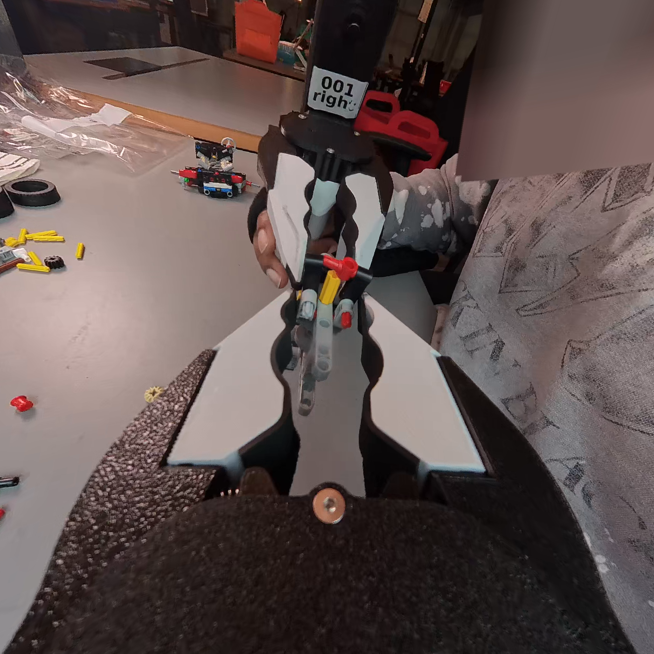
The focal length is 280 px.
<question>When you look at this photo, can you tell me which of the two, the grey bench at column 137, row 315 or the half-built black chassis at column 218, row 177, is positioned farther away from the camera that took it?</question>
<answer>the half-built black chassis</answer>
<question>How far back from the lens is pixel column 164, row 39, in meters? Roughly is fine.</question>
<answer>3.24 m</answer>
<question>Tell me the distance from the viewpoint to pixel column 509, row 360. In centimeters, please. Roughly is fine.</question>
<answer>20 cm</answer>
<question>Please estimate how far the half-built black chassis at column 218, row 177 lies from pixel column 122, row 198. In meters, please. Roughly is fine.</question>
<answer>0.13 m</answer>
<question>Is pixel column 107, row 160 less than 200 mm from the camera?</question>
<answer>no</answer>
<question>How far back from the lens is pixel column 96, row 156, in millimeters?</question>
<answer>433 mm</answer>
